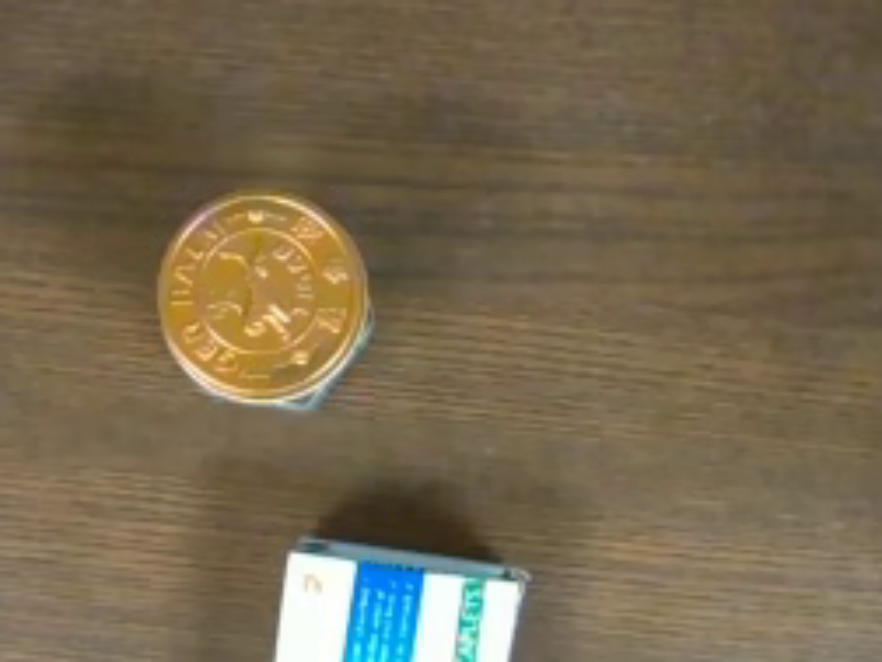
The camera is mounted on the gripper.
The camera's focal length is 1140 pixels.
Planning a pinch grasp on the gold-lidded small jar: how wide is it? Roughly 1.5 inches.
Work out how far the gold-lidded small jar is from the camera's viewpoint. Roughly 8.4 inches.
